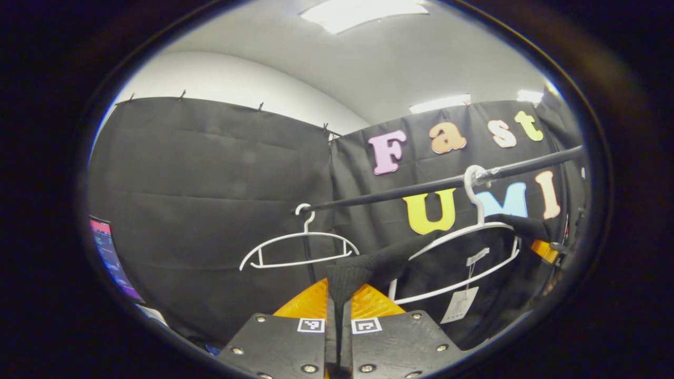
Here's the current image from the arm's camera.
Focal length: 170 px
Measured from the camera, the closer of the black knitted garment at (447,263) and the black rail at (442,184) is the black knitted garment.
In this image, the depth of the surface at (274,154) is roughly 40.2 inches.
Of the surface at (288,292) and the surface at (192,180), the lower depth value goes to the surface at (192,180).
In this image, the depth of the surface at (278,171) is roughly 39.7 inches.
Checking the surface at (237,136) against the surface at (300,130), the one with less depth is the surface at (237,136).
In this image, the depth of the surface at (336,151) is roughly 52.8 inches.
